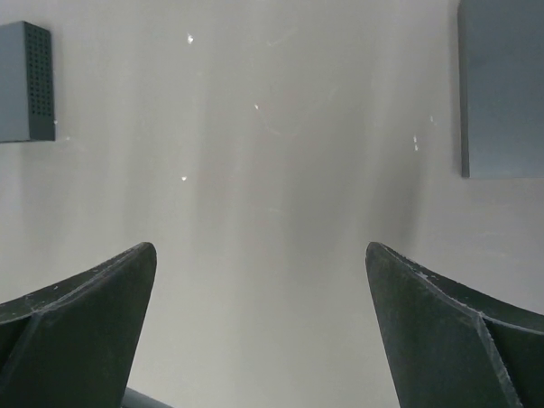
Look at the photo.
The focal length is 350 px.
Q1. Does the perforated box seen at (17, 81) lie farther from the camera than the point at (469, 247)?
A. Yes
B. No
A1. A

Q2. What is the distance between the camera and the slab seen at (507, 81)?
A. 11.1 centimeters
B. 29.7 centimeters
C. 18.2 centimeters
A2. C

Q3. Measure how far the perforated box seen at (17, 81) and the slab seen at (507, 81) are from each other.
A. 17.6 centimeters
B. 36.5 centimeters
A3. B

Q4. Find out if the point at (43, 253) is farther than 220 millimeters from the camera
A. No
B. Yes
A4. B

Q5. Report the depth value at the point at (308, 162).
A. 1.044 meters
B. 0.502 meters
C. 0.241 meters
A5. C

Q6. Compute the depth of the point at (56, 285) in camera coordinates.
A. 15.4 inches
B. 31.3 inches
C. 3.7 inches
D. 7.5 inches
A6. C

